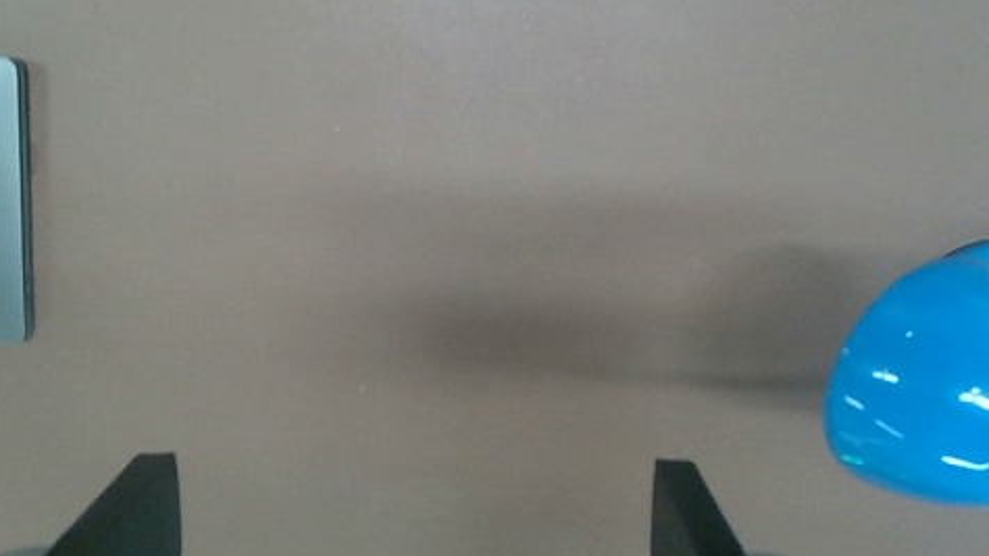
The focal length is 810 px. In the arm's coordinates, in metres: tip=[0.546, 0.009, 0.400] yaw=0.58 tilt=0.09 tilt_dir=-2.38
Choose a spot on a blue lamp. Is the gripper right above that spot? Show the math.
Blue lamp: at (975, 400)
Going straight down, the gripper lands at: (506, 193)
Offset right in the image ≈ 0.199 m
Offset up in the image ≈ -0.049 m
Image right, in the arm's axes = (cos(yaw), sin(yaw)) = (cos(0.58), sin(0.58)) = (0.836, 0.548)
Image up, in the arm's axes = (-sin(yaw), cos(yaw)) = (-0.548, 0.836)
Move = offset right × image right + offset up × image up = 0.199 × (0.836, 0.548) + (-0.049) × (-0.548, 0.836) = (0.193, 0.068) m
Target = tip + move = (0.546, 0.009) + (0.193, 0.068) = (0.739, 0.077) m
Length of the move = √(0.193² + 0.068²) = 0.205 m
Lined up (within 0.02 m)? 0.205 ≥ 0.02, so no
